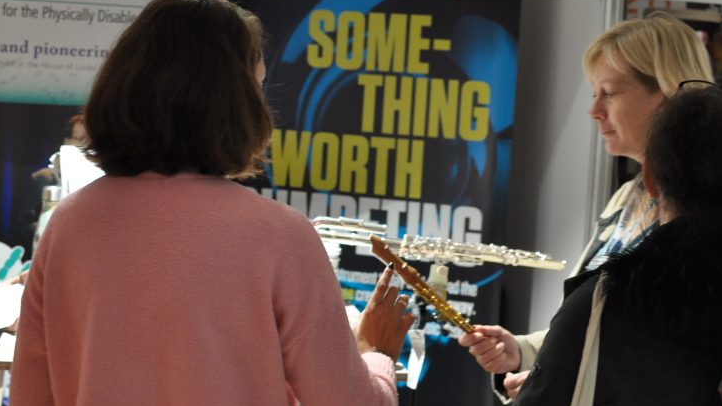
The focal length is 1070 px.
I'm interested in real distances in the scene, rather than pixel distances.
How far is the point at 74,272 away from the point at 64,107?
3223mm

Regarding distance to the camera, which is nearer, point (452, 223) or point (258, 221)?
point (258, 221)

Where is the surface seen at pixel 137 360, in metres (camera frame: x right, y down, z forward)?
(-0.35, 0.25, 1.70)

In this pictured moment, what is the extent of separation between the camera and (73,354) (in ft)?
5.86

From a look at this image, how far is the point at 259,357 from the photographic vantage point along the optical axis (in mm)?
1700

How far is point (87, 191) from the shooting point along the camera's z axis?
1765 millimetres

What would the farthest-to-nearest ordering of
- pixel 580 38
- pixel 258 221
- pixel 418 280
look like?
pixel 580 38 → pixel 418 280 → pixel 258 221

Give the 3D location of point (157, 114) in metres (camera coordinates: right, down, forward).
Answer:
(-0.32, -0.14, 1.67)

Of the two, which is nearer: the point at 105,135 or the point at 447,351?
the point at 105,135

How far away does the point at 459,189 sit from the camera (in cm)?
476

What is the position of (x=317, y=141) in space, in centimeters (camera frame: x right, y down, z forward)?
(-20, -28, 482)

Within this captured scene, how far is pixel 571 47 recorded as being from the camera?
15.4 ft

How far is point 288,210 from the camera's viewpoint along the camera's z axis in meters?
1.71

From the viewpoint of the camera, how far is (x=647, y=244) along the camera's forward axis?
6.12ft

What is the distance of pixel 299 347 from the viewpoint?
5.60ft

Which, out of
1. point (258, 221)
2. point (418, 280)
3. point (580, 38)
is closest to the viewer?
point (258, 221)

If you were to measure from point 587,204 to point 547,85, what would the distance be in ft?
4.36

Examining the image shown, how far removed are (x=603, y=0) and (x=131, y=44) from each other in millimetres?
2210

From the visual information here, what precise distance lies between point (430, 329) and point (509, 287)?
2.12 ft

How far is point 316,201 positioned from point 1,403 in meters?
1.62

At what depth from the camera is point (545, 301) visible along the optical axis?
15.6ft

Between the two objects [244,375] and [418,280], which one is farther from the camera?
[418,280]

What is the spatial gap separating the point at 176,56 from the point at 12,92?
3.35 metres
